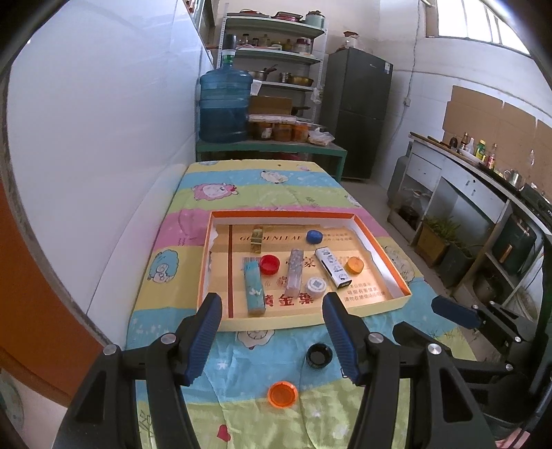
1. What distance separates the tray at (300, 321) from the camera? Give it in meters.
The camera is 0.236 m from the tray at (300, 321).
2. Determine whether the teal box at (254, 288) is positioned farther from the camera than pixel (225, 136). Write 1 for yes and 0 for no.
0
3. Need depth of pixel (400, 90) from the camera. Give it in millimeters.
Approximately 1543 mm.
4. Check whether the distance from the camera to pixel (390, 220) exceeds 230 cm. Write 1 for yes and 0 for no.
0
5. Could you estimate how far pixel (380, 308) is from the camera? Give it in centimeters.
Roughly 26.0 cm.
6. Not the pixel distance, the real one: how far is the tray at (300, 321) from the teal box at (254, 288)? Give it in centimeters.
approx 7.6 cm
